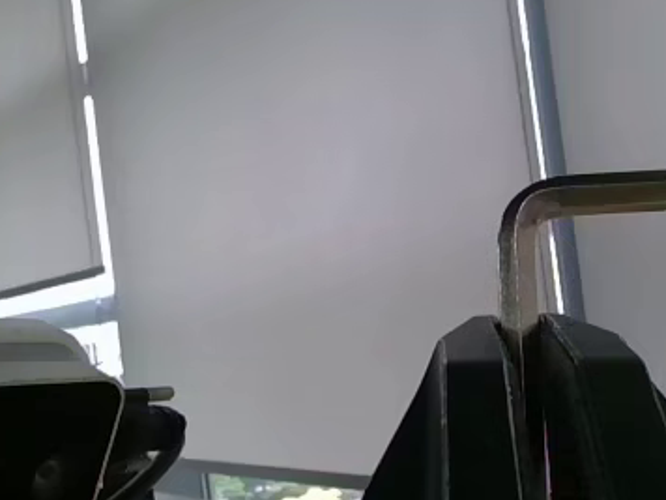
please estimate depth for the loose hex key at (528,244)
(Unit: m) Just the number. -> 0.095
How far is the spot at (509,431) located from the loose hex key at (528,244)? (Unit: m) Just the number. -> 0.034
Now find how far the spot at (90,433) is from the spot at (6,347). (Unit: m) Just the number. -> 0.023
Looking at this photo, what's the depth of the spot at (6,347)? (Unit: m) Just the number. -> 0.131
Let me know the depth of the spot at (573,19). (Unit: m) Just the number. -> 0.778
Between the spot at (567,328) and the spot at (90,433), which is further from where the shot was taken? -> spot at (90,433)
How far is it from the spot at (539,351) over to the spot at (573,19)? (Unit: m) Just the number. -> 0.774
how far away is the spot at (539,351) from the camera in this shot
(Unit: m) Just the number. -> 0.087
